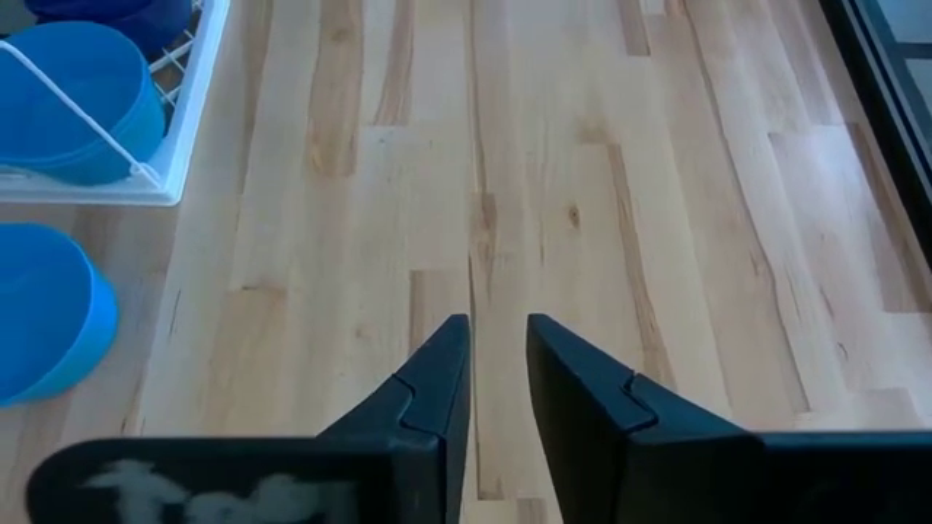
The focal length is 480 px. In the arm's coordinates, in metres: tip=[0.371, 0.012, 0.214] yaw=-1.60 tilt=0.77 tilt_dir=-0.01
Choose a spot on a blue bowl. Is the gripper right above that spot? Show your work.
Blue bowl: at (60, 313)
Spot straight below the gripper: (484, 421)
Offset right in the picture ≈ -0.290 m
Offset up in the picture ≈ 0.067 m
Picture right, in the arm's axes = (cos(yaw), sin(yaw)) = (cos(-1.60), sin(-1.60)) = (-0.029, -1.000)
Picture up, in the arm's axes = (-sin(yaw), cos(yaw)) = (1.000, -0.029)
Move = offset right × picture right + offset up × picture up = -0.290 × (-0.029, -1.000) + 0.067 × (1.000, -0.029) = (0.075, 0.288) m
Target = tip + move = (0.371, 0.012) + (0.075, 0.288) = (0.446, 0.300) m
Length of the move = √(0.075² + 0.288²) = 0.298 m
Lined up (within 0.02 m)? 0.298 ≥ 0.02, so no
